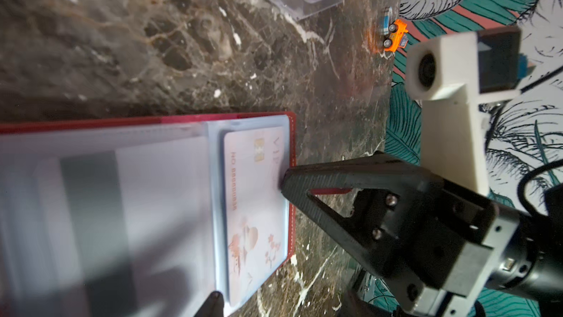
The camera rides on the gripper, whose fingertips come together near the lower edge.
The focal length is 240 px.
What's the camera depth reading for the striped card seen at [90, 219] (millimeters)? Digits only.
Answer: 67
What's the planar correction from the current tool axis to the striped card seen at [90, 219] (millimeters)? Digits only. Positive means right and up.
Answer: [-54, 46]
